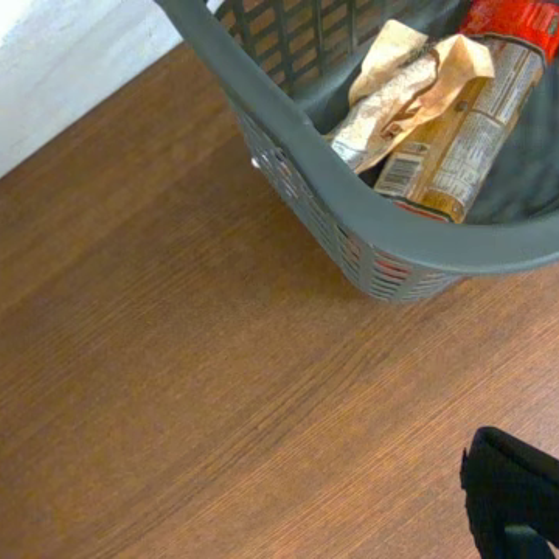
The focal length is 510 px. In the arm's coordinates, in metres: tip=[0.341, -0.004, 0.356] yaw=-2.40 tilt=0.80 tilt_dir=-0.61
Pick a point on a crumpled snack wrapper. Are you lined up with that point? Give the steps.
Crumpled snack wrapper: pixel (423, 107)
Going straight down, the gripper lands at: (310, 450)
Gap right in the image ≈ 0.109 m
Gap up in the image ≈ 0.274 m
Image right, in the arm's axes = (cos(yaw), sin(yaw)) = (cos(-2.40), sin(-2.40)) = (-0.737, -0.675)
Image up, in the arm's axes = (-sin(yaw), cos(yaw)) = (0.675, -0.737)
Move = gap right * image right + gap up * image up = 0.109 * (-0.737, -0.675) + 0.274 * (0.675, -0.737) = (0.105, -0.276) m
New position = tip + move = (0.341, -0.004) + (0.105, -0.276) = (0.446, -0.280) m
Distance to move = sqrt(0.105^2 + (-0.276)^2) = 0.295 m
Lined up (within 0.02 m)? 0.295 >= 0.02, so no
